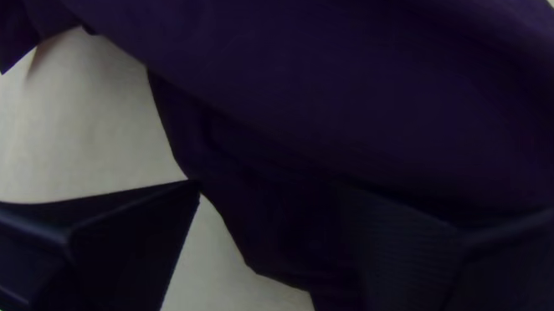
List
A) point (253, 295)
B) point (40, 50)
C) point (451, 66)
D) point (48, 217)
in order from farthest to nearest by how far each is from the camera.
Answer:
1. point (40, 50)
2. point (253, 295)
3. point (451, 66)
4. point (48, 217)

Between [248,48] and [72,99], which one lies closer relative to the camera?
[248,48]

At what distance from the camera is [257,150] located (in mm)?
107

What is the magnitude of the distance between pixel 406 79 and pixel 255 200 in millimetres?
66

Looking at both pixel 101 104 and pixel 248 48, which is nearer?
pixel 248 48

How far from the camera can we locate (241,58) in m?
0.094

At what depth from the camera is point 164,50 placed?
10.0 cm

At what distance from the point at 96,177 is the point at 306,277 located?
0.467ft

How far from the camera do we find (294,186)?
10.1 centimetres

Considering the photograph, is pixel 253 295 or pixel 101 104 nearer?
pixel 253 295

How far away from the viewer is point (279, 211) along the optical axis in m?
0.100

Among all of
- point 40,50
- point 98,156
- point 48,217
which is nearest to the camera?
point 48,217

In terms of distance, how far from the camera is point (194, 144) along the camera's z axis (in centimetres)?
11.3

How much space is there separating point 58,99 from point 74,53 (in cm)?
4.1

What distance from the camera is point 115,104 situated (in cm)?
16.4

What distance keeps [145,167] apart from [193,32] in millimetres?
87

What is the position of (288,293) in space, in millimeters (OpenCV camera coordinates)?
(5, 64, 122)

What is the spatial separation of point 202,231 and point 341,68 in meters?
0.100

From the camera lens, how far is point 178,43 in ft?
0.321

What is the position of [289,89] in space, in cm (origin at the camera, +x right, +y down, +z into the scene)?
(0.4, -2.1, 9.2)

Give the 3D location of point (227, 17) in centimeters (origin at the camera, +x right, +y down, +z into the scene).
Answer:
(-1.8, -4.9, 9.4)

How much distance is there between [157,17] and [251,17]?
1.56 inches

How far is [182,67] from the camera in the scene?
0.325 ft
